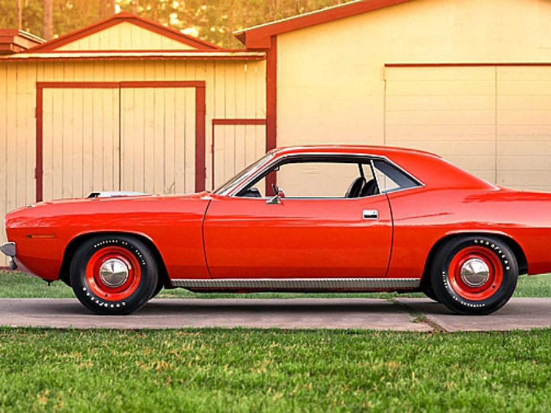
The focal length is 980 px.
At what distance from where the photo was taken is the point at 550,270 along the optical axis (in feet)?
26.0

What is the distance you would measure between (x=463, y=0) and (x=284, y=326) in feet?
32.3

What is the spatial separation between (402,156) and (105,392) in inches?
164

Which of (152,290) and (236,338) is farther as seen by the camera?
(152,290)

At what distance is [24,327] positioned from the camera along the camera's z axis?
22.9 feet

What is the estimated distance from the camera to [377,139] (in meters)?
15.5

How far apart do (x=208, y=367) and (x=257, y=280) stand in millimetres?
2651

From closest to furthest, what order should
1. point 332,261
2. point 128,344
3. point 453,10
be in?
point 128,344 < point 332,261 < point 453,10

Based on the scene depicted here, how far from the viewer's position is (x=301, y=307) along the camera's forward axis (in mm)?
8895

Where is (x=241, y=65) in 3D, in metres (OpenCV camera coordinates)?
(-0.55, -2.26, 15.66)

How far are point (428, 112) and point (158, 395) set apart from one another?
37.9ft

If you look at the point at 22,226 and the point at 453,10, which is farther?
the point at 453,10

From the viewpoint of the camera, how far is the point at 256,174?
802cm

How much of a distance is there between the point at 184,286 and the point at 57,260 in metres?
1.06

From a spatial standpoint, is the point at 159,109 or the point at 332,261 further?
the point at 159,109

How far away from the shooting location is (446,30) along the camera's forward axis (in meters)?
15.5

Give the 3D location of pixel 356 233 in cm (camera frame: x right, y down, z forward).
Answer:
(64, 21, 778)

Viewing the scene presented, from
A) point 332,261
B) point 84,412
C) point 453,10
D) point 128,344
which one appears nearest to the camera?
point 84,412

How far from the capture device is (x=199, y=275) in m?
7.91

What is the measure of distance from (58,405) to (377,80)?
38.7ft

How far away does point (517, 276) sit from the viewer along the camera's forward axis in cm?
778

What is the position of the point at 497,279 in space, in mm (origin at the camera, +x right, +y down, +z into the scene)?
(1798, 589, 7863)

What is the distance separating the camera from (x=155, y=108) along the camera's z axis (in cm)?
1580
